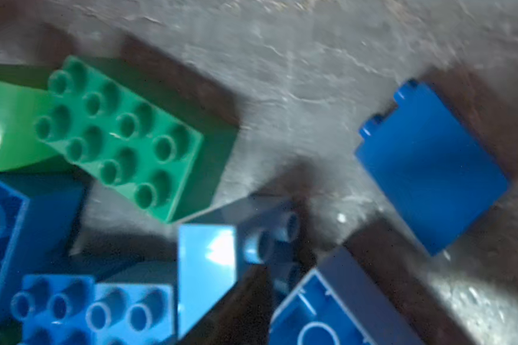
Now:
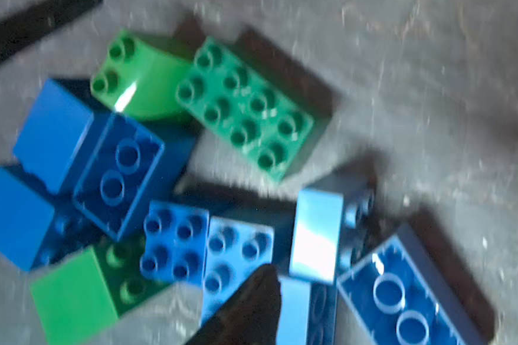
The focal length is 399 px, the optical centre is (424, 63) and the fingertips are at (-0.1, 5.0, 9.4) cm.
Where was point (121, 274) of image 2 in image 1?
out of view
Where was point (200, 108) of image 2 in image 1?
[63, 144]
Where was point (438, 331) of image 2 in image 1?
out of view
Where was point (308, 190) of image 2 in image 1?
[189, 226]
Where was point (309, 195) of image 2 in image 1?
[189, 232]
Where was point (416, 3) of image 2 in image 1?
out of view
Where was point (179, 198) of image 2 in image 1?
[73, 262]
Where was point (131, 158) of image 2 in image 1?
out of view
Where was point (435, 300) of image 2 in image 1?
out of view
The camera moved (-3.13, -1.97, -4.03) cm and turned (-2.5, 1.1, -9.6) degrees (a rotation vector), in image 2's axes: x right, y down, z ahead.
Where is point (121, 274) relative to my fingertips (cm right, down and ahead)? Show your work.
Match in image 1: out of view, so can't triangulate
Depth by eye ≈ 17.9 cm
Right of the camera ≈ -13.7 cm
Down from the camera ≈ 8.9 cm
From the fingertips = (right, down, depth) - fingertips = (-13.7, 8.9, 17.9) - (-0.1, 5.0, 9.4) = (-13.6, 3.9, 8.5) cm
Between the fingers? no
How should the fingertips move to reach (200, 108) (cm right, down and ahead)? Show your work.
Match in image 1: (63, 144)
Lens distortion: small
With the camera's turn undone = (63, 144) rotated by (2.5, -1.1, 9.6) degrees = (43, 65)
Shift in x = 43 - 200 = -157 px
Pixels from centre = 43 - 424 = -381 px
Depth = (focal length × move right - pixels from centre × move ahead) / shift = (399 × (-3.13) - (-381) × (-4.03)) / (-157) = (-1248.87 - 1535.43) / (-157) = -2784.3 / (-157) = 17.7 cm
Right of the camera = (x - centre x) × depth / focal length = (200 - 424) × 17.7 / 399 = -9.9 cm
Down from the camera = (y - centre y) × depth / focal length = (108 - 63) × 17.7 / 399 = 2.0 cm
From the fingertips = (right, down, depth) - fingertips = (-9.9, 2.0, 17.7) - (-0.1, 5.0, 9.4) = (-9.8, -3.0, 8.3) cm
Between the fingers? no
